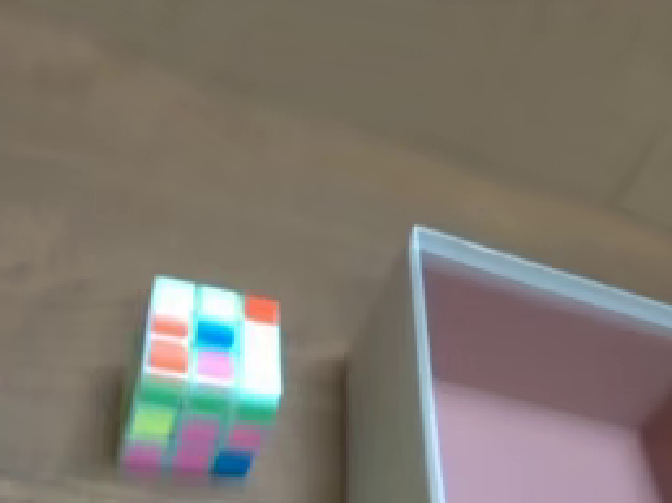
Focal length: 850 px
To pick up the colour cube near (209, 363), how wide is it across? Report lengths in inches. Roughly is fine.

approximately 2 in

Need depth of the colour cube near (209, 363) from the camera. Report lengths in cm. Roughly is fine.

approximately 33 cm

